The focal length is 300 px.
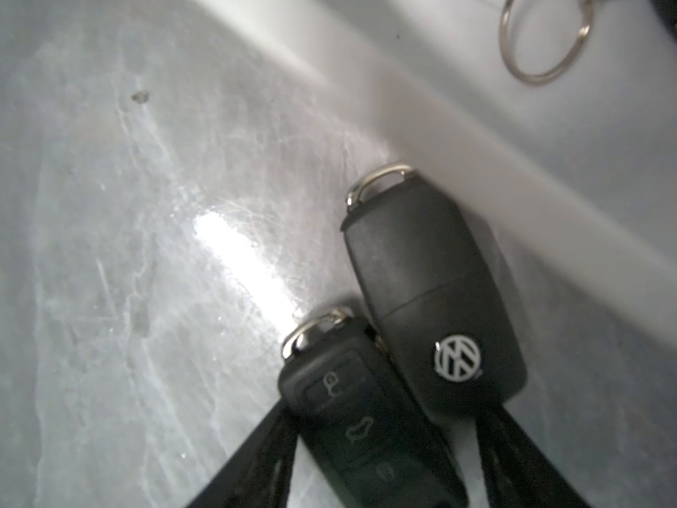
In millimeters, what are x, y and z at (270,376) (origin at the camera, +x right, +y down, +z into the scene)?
(-21, 37, 100)

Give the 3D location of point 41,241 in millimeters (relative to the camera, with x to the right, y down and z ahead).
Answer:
(-94, -4, 107)

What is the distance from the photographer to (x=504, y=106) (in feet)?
0.26

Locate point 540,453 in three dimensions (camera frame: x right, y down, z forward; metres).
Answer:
(0.047, 0.043, 0.065)

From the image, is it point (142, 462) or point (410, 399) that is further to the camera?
point (142, 462)

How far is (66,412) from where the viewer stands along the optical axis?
0.11 m

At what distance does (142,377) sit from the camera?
107 mm

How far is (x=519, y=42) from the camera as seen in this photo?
3.00 inches

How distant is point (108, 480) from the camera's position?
0.11 metres

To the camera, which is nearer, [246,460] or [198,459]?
[246,460]

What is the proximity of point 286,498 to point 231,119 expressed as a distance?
10.8 cm

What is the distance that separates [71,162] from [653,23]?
0.17 metres

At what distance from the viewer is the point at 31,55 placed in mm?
99

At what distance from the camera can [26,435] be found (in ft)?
0.38

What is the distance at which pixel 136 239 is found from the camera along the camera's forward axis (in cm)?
10.2

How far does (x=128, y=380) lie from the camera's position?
10.8 centimetres

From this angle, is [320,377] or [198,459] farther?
[198,459]

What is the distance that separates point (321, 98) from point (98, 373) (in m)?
0.11

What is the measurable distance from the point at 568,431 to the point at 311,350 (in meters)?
0.09

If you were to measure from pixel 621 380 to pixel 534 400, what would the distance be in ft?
0.09

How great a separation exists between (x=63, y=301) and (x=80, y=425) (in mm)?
40
